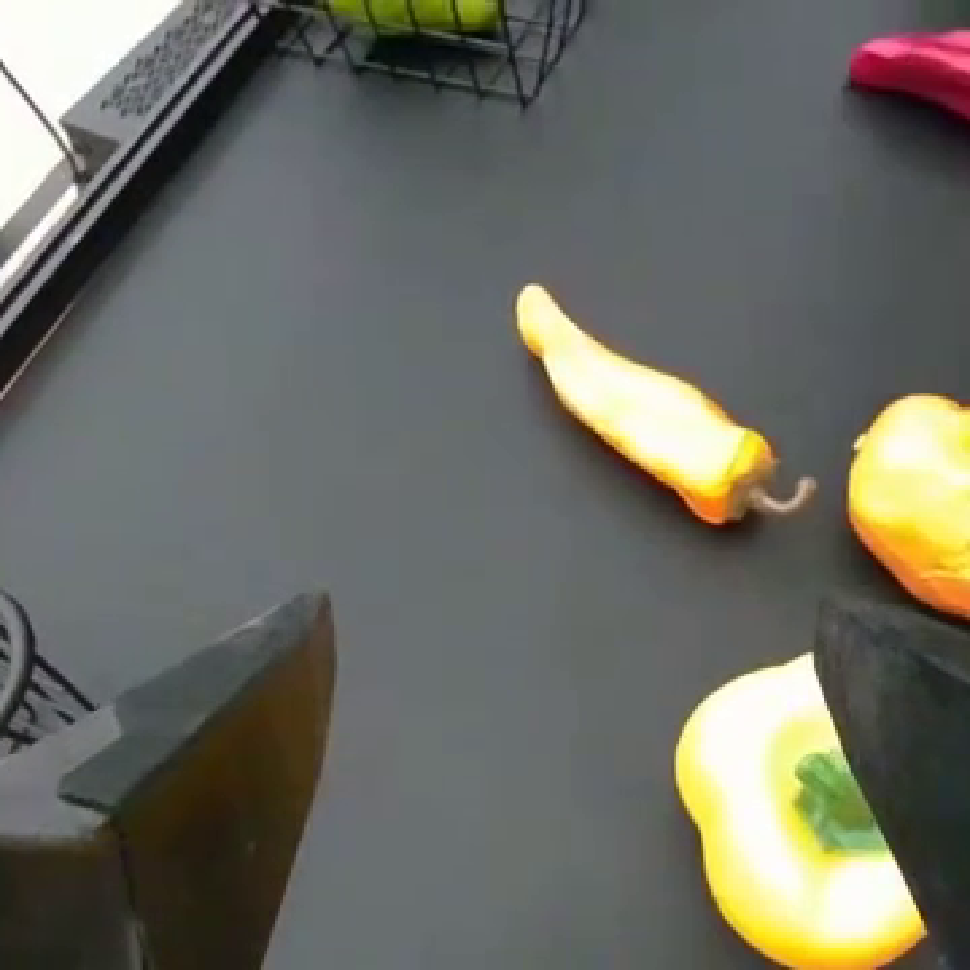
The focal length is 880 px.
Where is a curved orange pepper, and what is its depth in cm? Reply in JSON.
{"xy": [648, 440], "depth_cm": 31.1}
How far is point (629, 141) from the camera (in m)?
0.425
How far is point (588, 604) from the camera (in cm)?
31.3
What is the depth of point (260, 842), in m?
0.084
